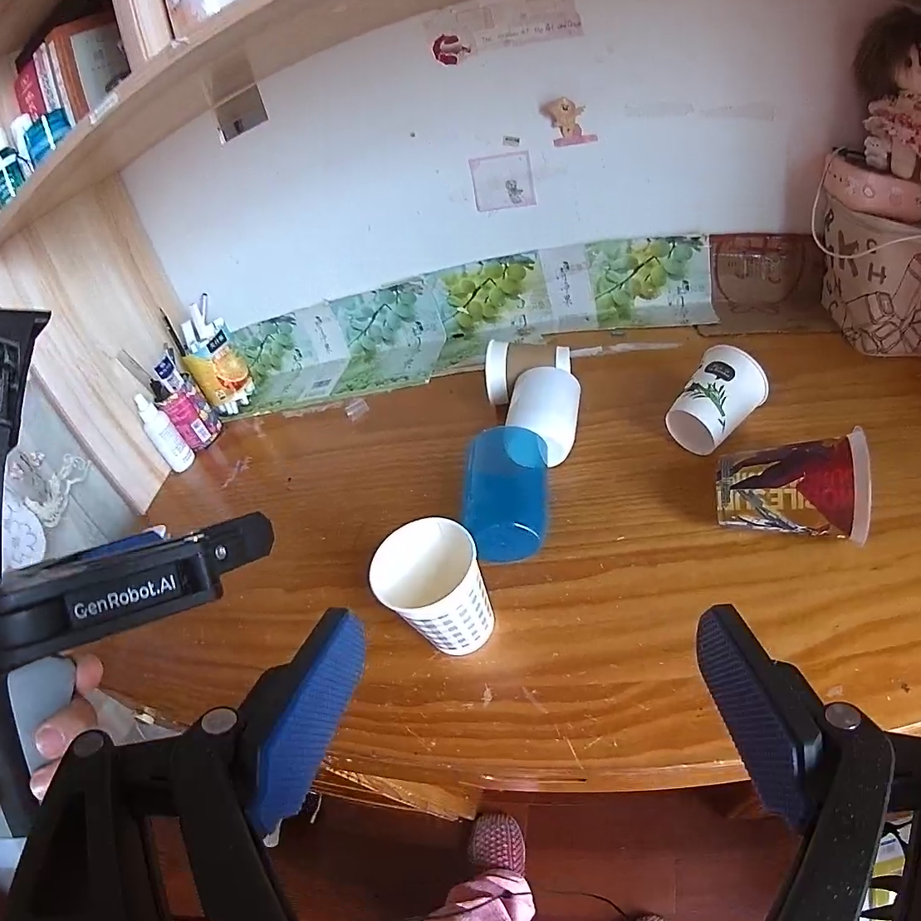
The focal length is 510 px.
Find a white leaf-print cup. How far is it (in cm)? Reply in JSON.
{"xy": [717, 397], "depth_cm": 41.4}
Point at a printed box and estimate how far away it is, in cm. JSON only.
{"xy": [907, 286], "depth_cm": 42.5}
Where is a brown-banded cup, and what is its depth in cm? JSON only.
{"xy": [511, 371], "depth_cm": 50.8}
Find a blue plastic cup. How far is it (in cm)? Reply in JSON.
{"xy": [505, 491], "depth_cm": 39.3}
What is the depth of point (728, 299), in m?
0.62
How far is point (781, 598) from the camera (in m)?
0.33
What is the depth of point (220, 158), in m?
0.50
